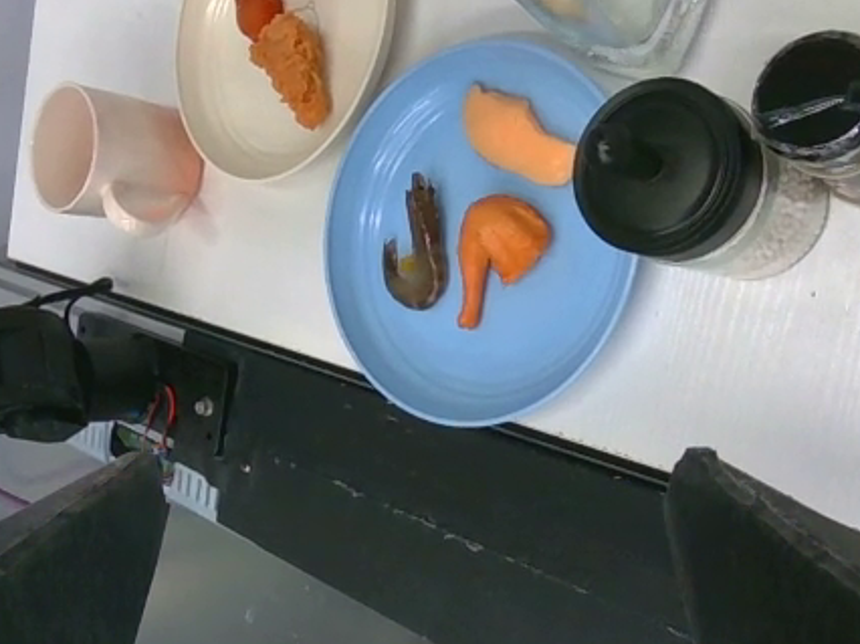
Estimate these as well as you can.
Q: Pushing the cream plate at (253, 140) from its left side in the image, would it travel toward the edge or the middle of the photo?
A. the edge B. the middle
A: B
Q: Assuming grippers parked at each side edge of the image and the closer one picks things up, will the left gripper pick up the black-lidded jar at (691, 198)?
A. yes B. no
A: B
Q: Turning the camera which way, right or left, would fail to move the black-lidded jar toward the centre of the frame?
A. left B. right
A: A
